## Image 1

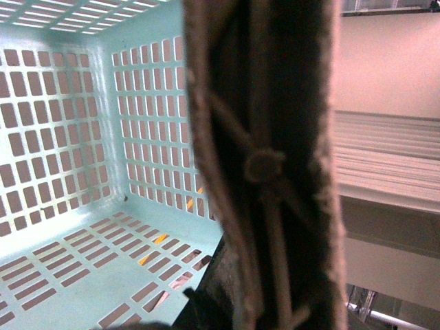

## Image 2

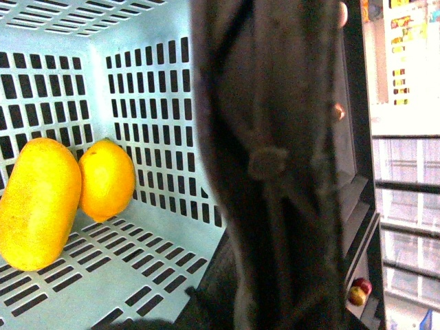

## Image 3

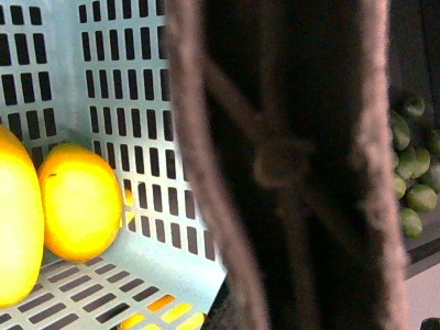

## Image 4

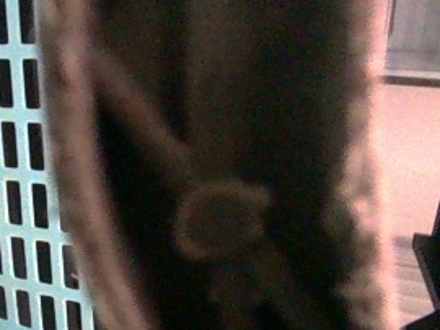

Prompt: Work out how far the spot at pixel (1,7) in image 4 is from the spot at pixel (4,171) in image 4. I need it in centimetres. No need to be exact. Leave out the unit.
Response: 7

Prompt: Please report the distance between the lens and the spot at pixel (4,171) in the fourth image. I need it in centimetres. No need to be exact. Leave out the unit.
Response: 28

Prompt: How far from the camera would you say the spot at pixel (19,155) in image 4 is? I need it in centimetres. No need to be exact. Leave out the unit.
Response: 27

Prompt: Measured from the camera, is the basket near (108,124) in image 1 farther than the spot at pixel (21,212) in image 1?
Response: yes

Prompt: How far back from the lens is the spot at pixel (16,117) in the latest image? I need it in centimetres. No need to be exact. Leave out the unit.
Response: 27

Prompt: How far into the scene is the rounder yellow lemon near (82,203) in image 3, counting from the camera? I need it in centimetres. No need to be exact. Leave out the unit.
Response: 30

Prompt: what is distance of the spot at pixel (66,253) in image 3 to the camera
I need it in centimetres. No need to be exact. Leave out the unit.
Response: 31

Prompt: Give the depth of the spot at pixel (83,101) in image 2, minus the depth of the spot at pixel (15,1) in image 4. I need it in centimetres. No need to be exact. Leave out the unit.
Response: 5

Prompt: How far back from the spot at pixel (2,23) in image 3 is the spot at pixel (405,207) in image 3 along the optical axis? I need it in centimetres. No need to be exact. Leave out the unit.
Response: 62

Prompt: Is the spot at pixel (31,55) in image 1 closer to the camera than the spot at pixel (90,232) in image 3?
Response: yes

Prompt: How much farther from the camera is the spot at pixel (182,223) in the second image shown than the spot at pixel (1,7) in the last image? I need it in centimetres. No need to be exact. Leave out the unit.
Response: 4

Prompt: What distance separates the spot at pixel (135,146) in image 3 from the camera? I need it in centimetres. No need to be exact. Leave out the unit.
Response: 32

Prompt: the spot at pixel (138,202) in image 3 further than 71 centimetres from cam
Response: no

